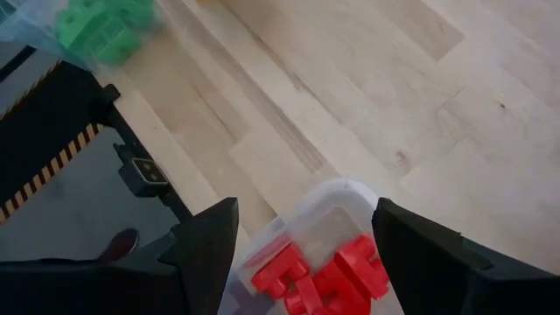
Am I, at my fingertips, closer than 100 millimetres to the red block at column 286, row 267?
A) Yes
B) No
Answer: B
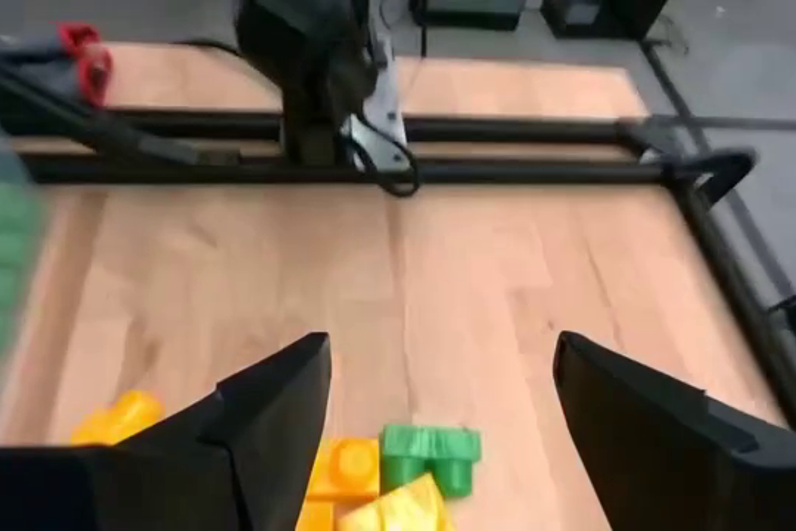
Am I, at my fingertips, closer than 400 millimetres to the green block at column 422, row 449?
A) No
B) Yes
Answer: B
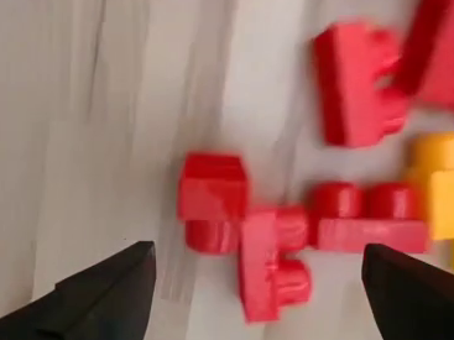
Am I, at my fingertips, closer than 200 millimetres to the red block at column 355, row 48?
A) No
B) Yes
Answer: B
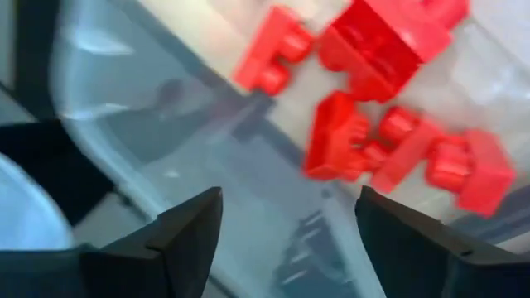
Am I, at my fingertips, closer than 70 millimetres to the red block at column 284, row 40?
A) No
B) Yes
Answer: A
